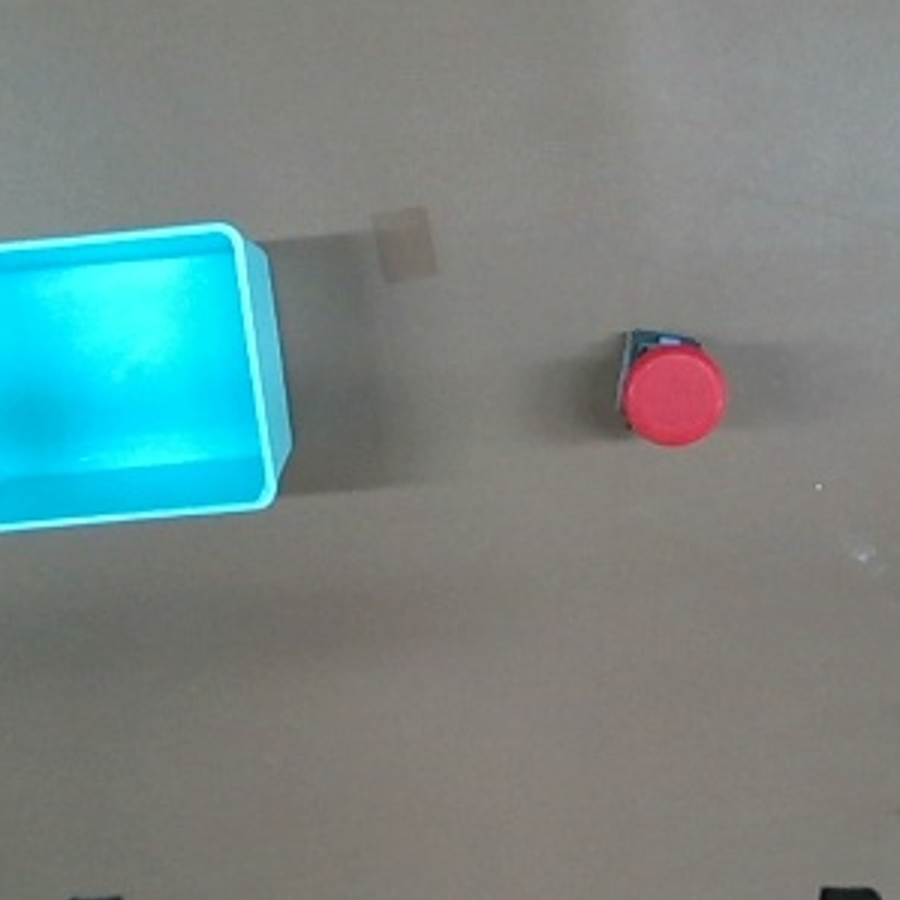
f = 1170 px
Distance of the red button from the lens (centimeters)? 43.6 centimeters
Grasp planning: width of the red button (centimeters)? 3.9 centimeters
